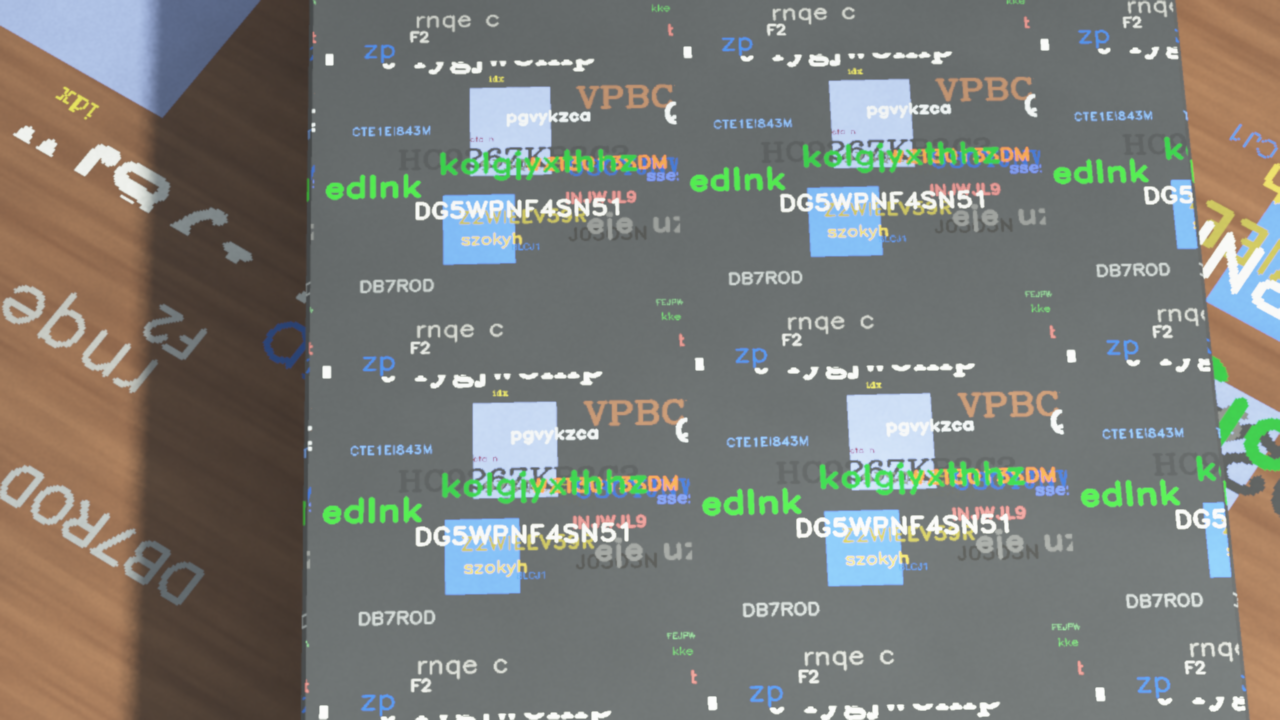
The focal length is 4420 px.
Q1. Need depth of the spot at (340, 201) from the camera.
A: 79.9 cm
B: 147.9 cm
A1. A

Q2. Need depth of the spot at (429, 664) from the camera.
A: 115.2 cm
B: 268.7 cm
C: 175.9 cm
D: 75.4 cm
A2. D

Q3. Need depth of the spot at (347, 503) from the camera.
A: 76.9 cm
B: 137.6 cm
C: 43.0 cm
A3. A

Q4. Need depth of the spot at (548, 415) from the camera.
A: 53.5 cm
B: 77.8 cm
C: 36.9 cm
A4. B

Q5. Need depth of the spot at (12, 653) from the camera.
A: 144.5 cm
B: 82.4 cm
A5. B

